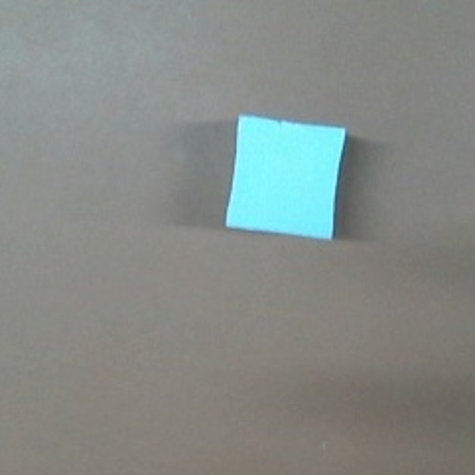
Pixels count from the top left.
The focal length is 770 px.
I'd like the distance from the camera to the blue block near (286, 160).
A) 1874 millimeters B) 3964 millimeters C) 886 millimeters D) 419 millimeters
D
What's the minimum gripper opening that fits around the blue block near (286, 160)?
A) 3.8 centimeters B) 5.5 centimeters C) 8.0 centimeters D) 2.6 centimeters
B
